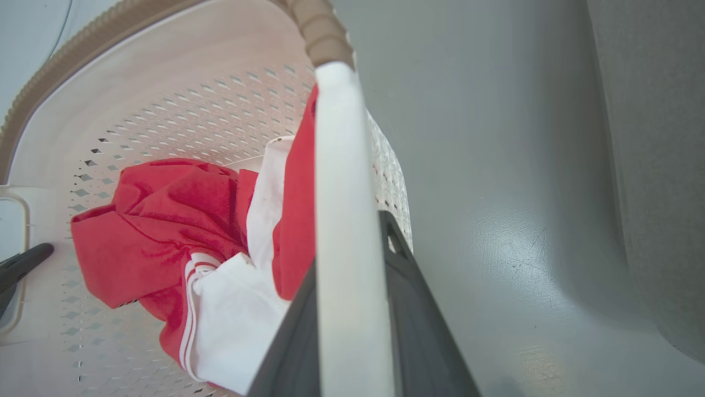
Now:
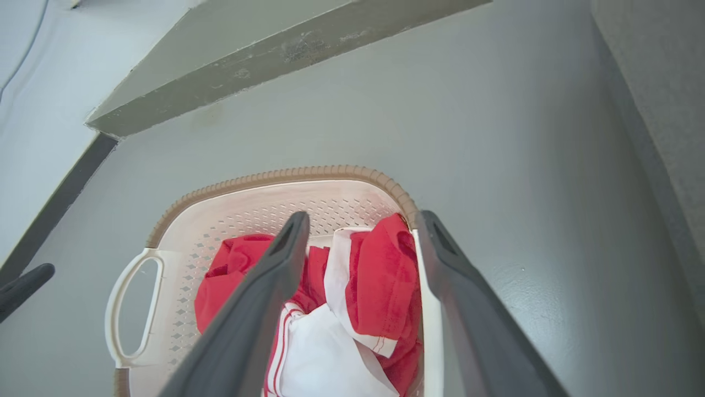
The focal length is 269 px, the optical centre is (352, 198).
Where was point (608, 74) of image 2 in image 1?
out of view
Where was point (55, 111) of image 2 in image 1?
out of view
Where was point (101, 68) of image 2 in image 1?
out of view
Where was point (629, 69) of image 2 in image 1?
out of view
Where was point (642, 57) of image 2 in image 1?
out of view
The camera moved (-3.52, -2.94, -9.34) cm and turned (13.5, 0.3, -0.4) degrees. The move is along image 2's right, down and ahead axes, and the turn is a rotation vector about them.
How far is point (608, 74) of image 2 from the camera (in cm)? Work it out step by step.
In image 1: out of view, so can't triangulate
Estimated depth ≈ 26.3 cm
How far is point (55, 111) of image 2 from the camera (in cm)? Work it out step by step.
In image 1: out of view, so can't triangulate
Estimated depth ≈ 62.2 cm
